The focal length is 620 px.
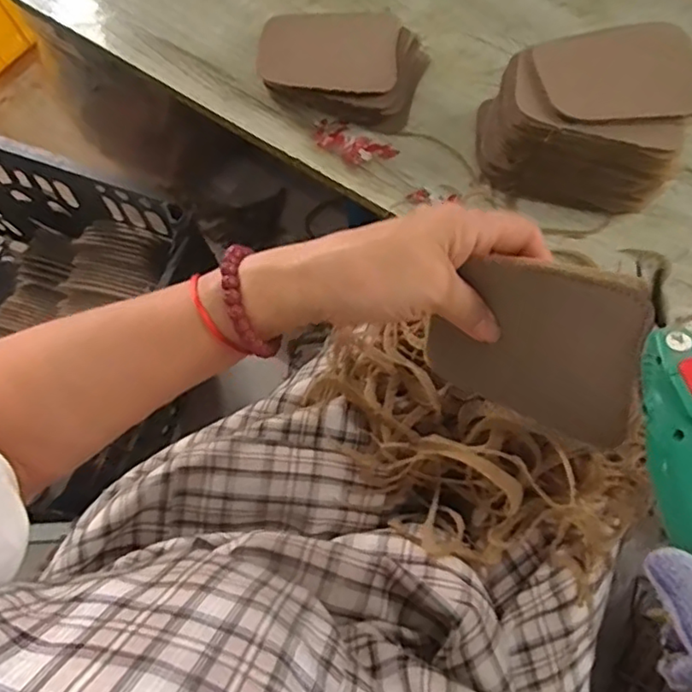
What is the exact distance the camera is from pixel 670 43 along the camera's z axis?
434 mm

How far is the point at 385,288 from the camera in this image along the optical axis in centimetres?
29.0

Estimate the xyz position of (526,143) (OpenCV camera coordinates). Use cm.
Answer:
(13.2, -14.9, 44.6)

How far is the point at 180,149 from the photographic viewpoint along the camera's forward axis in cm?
105.6

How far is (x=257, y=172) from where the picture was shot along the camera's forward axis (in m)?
1.117

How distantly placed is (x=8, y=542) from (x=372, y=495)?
0.253m

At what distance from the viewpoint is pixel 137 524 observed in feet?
1.463

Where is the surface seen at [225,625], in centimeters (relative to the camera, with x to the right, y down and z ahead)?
(-4.4, 10.1, 23.3)

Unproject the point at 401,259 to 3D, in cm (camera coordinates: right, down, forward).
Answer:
(2.6, -4.1, 28.9)

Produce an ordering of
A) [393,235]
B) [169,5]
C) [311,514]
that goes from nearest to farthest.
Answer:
[393,235] → [311,514] → [169,5]

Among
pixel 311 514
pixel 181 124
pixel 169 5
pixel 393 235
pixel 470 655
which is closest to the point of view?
pixel 393 235

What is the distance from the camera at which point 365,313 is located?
294 millimetres

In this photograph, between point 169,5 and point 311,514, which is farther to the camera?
point 169,5

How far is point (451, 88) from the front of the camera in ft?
1.741

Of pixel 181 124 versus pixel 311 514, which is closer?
pixel 311 514

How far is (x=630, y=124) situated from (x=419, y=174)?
163mm

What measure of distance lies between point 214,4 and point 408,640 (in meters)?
0.556

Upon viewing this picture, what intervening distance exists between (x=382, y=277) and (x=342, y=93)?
27.5cm

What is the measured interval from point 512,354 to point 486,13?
39.3cm

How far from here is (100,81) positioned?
37.11 inches

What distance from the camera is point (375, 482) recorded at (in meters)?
0.455

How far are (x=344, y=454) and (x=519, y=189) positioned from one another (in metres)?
0.250

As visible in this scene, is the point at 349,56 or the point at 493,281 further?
the point at 349,56
